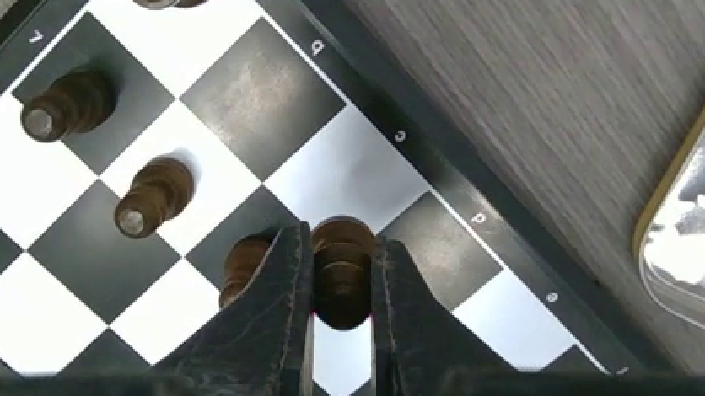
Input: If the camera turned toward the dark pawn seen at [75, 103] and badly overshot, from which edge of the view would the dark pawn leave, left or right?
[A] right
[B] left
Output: A
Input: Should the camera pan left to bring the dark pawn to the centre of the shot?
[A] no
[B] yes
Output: B
